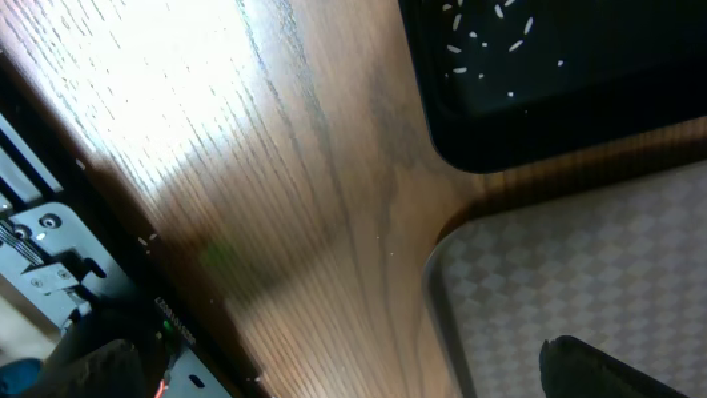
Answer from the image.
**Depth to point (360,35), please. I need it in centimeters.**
19.6cm.

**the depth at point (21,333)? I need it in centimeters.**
23.6cm.

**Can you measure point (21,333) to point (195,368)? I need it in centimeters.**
10.1cm.

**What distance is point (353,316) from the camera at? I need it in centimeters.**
29.4cm.

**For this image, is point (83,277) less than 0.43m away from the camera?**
Yes.

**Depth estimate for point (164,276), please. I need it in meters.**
0.269m.

